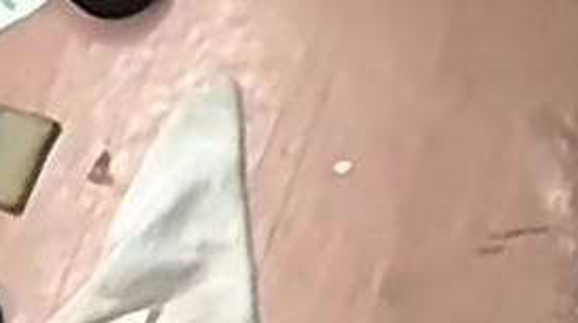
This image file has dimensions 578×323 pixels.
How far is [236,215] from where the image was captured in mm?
745

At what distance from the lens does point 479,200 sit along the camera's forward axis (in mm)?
754

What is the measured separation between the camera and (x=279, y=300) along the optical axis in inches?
28.82

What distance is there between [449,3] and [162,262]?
0.758 ft

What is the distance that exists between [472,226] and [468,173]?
0.03m

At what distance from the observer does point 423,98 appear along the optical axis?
790 mm

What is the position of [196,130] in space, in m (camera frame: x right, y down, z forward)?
(-0.050, -0.017, 0.776)

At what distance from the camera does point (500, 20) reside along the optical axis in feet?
2.66

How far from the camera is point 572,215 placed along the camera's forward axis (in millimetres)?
747

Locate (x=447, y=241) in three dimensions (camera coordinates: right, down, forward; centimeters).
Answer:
(8.2, 4.1, 74.5)

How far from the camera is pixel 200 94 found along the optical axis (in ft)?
2.60

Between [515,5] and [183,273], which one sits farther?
[515,5]

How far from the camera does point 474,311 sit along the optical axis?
2.371 ft

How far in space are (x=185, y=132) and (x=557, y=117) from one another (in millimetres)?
200

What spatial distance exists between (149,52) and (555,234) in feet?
0.83

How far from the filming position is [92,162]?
30.76 inches

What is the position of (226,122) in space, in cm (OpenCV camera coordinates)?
(-3.4, -2.1, 77.7)

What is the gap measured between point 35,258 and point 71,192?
4.4 cm

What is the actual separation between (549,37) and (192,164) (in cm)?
21.0
